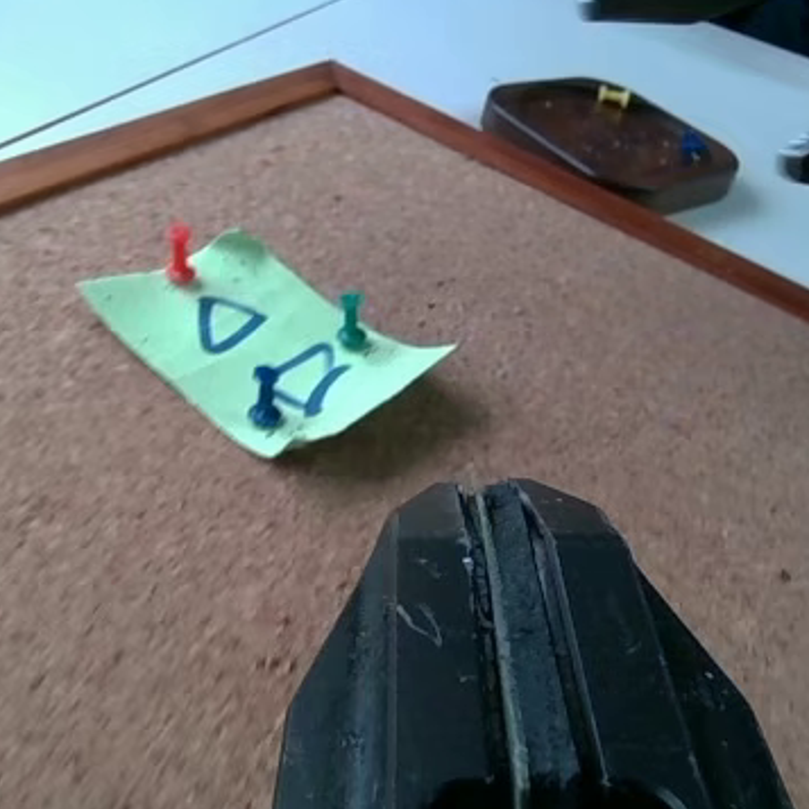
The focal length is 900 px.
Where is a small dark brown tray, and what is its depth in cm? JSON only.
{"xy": [585, 168], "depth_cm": 32.0}
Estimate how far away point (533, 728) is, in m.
0.061
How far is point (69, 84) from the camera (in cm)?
32.4
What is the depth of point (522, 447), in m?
0.204
